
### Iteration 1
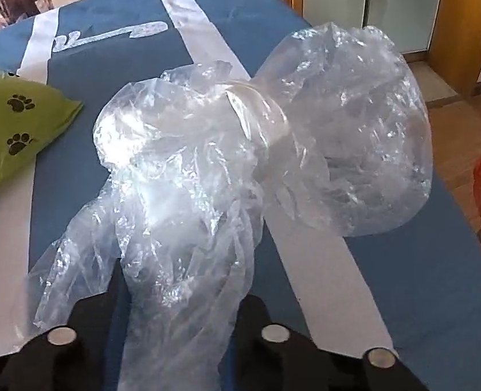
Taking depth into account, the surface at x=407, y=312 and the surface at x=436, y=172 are 3 inches apart.
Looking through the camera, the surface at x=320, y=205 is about 6 inches away.

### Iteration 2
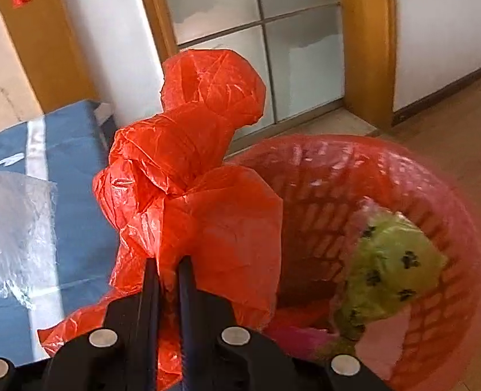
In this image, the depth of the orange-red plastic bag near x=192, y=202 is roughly 5 inches.
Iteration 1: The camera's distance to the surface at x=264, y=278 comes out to 5 inches.
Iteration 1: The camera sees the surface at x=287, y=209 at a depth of 6 inches.

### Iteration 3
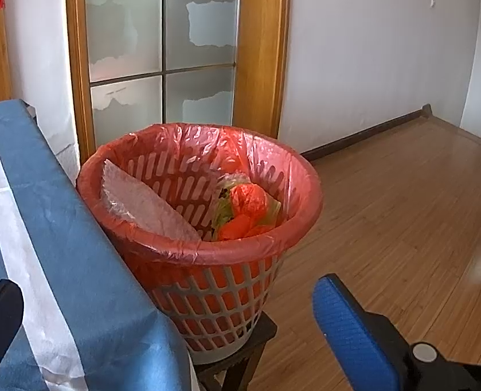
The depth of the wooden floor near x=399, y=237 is 63 inches.
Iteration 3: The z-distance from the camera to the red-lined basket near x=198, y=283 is 13 inches.
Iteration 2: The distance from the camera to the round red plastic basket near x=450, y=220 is 11 inches.
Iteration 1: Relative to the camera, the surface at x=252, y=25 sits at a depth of 10 inches.
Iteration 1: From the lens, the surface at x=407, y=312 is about 5 inches away.
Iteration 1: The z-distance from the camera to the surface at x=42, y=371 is 2 inches.
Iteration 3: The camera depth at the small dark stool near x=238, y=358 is 21 inches.
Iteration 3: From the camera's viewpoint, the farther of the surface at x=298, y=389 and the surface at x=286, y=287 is the surface at x=286, y=287.
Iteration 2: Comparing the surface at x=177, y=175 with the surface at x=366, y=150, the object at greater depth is the surface at x=366, y=150.
